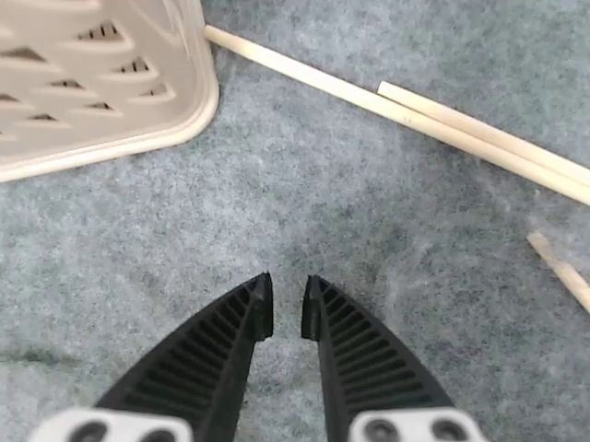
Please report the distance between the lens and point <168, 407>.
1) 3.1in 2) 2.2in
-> 1
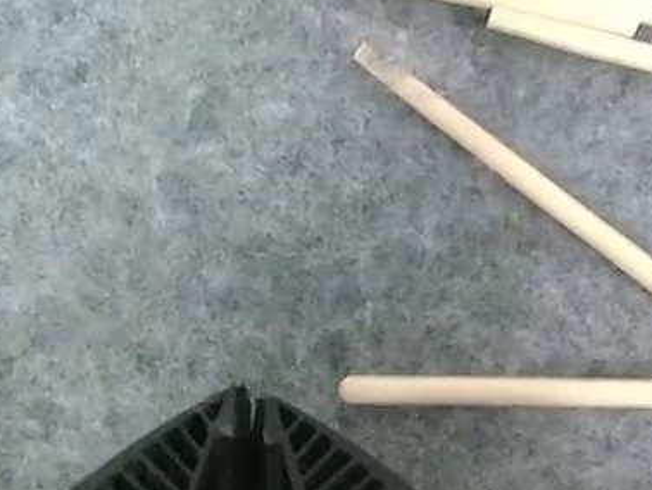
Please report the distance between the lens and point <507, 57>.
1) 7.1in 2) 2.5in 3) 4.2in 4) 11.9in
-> 1
